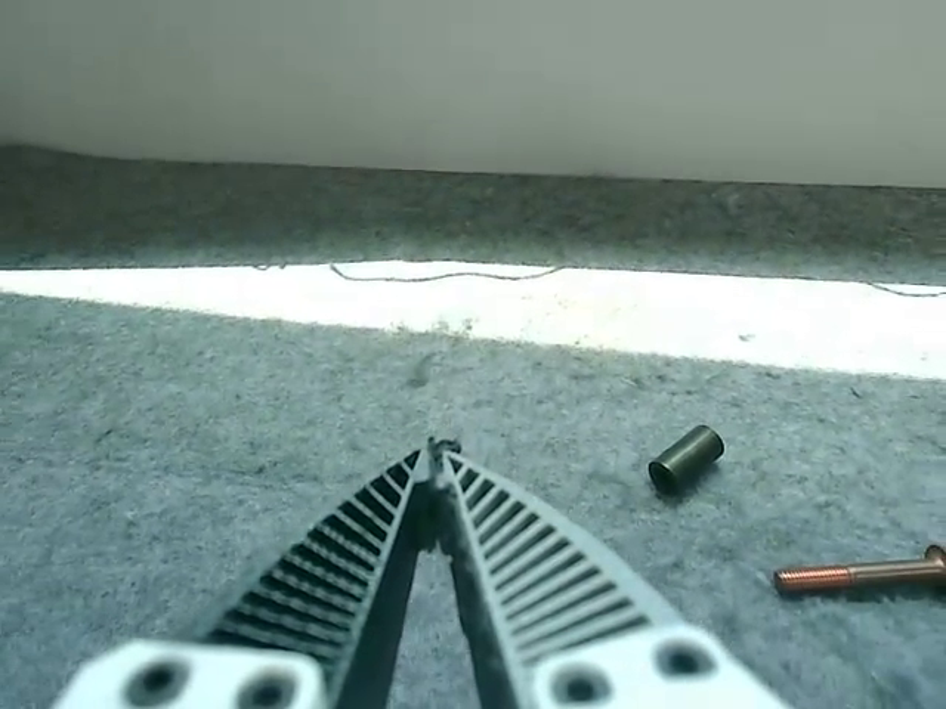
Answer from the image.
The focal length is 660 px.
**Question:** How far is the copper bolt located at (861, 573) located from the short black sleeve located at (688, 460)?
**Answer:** 8.0 cm.

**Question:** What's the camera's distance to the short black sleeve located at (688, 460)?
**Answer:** 30.6 cm.

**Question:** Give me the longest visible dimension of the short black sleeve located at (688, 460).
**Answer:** 3.7 cm.

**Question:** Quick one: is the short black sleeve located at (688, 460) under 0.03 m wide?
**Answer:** Yes.

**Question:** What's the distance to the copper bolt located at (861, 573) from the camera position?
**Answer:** 27.2 cm.

